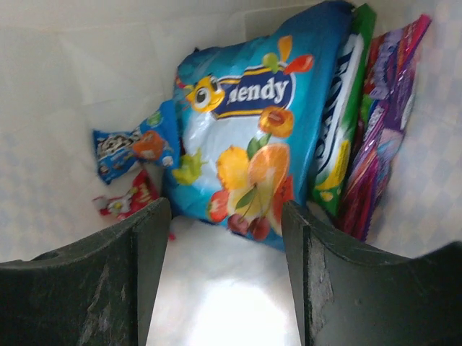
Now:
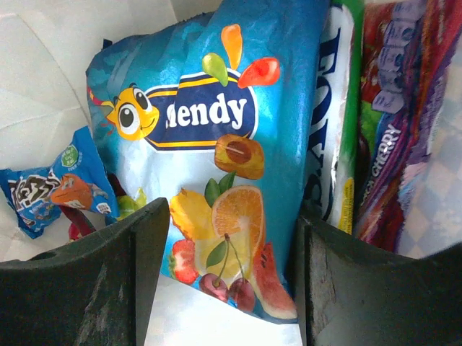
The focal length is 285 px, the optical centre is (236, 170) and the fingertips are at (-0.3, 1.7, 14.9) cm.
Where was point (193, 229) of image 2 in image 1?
[231, 180]
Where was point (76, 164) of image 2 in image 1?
[158, 124]
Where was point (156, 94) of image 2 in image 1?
[225, 82]
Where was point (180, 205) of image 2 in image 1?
[226, 160]
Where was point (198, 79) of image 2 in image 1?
[257, 69]
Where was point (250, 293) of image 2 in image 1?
[266, 225]
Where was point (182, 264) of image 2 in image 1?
[217, 207]
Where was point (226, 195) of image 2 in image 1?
[262, 151]
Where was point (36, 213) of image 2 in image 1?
[114, 161]
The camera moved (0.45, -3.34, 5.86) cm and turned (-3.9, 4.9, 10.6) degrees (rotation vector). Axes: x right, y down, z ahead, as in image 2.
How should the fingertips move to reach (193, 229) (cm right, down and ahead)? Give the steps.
Match in image 1: (231, 180)
Lens distortion: small
Corrected for the turn = (231, 180) rotated by (3.9, -4.9, -10.6) degrees = (207, 164)
Disparity in y = 164 - 229 = -65 px
Pixels from centre = 164 - 170 = -6 px
Depth = (focal length · move down - pixels from centre · move ahead) / disparity = (285 · (-3.34) - (-6) · 5.86) / (-65) = (-951.9 - (-35.16)) / (-65) = -916.74 / (-65) = 14.1 cm
Right of the camera = (x - centre x) · depth / focal length = (193 - 236) · 14.1 / 285 = -2.1 cm
Down from the camera = (y - centre y) · depth / focal length = (229 - 170) · 14.1 / 285 = 2.9 cm
Offset = (right, down, depth) - fingertips = (-2.1, 2.9, 14.1) - (-0.3, 1.7, 14.9) = (-1.8, 1.2, -0.8) cm
Is that point where the fingertips would close? yes
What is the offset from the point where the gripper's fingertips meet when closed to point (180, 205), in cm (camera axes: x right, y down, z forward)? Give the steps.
Match in image 1: (226, 160)
Lens distortion: small
Corrected for the turn = (226, 160) rotated by (3.9, -4.9, -10.6) degrees = (198, 145)
Disparity in y = 145 - 205 = -60 px
Pixels from centre = 145 - 170 = -25 px
Depth = (focal length · move down - pixels from centre · move ahead) / disparity = (285 · (-3.34) - (-25) · 5.86) / (-60) = (-951.9 - (-146.5)) / (-60) = -805.4 / (-60) = 13.4 cm
Right of the camera = (x - centre x) · depth / focal length = (180 - 236) · 13.4 / 285 = -2.6 cm
Down from the camera = (y - centre y) · depth / focal length = (205 - 170) · 13.4 / 285 = 1.6 cm
Offset = (right, down, depth) - fingertips = (-2.6, 1.6, 13.4) - (-0.3, 1.7, 14.9) = (-2.3, -0.1, -1.5) cm
Is that point where the fingertips would close? maybe
